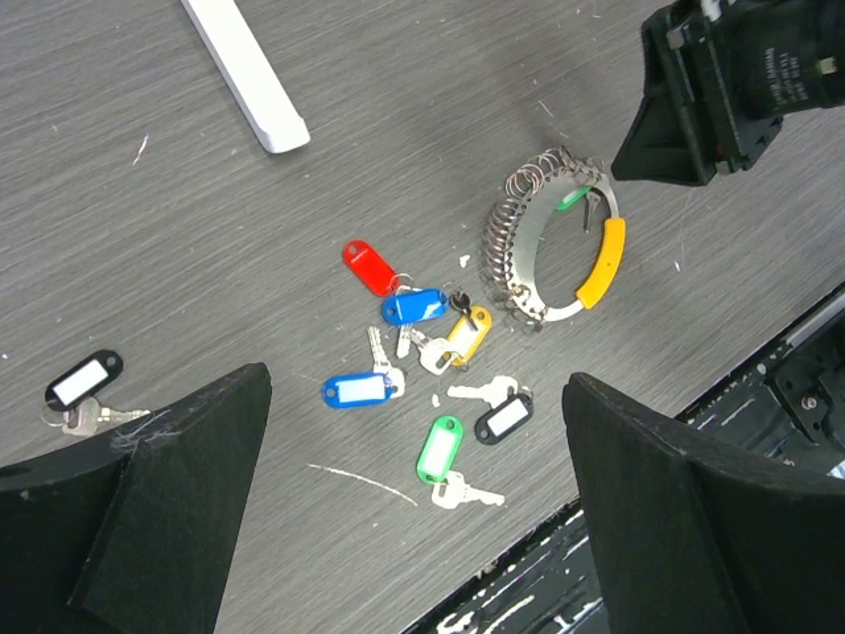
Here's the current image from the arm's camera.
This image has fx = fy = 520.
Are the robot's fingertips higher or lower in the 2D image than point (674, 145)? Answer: lower
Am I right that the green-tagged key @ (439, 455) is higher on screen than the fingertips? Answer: no
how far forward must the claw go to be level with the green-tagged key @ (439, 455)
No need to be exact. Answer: around 0.07 metres
